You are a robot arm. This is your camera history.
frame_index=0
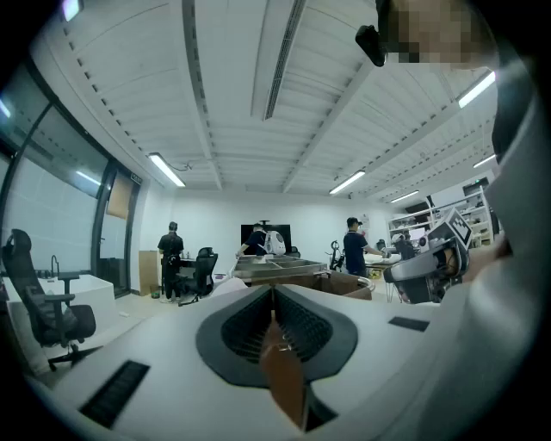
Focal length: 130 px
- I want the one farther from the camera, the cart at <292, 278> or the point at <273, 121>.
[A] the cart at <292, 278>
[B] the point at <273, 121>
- [B] the point at <273, 121>
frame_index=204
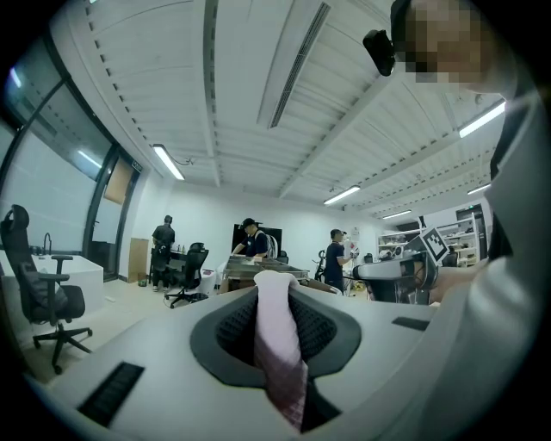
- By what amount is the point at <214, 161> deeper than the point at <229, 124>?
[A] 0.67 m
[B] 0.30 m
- [A] 0.67 m
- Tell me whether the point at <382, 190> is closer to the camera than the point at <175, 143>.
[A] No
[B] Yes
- [A] No
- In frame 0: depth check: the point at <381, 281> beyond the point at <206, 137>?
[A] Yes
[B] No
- [A] Yes
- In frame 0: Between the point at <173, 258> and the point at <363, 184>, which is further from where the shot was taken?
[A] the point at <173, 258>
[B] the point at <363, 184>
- [B] the point at <363, 184>
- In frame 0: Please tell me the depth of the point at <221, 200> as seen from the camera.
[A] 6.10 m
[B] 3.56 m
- [B] 3.56 m
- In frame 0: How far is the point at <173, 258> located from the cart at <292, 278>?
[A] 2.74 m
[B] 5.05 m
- [A] 2.74 m
